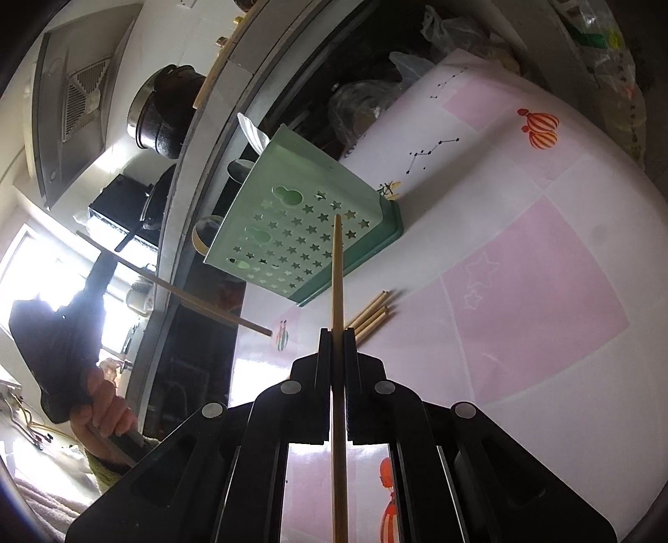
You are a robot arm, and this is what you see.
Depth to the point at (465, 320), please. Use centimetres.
It's about 14.3 cm away.
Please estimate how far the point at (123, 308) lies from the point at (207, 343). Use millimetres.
approx 762 mm
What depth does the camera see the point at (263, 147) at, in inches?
Somewhere near 6.9 in.
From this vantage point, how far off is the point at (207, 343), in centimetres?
Close to 134.2 cm.
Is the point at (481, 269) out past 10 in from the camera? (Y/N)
N
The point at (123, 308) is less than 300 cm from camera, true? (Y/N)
Y
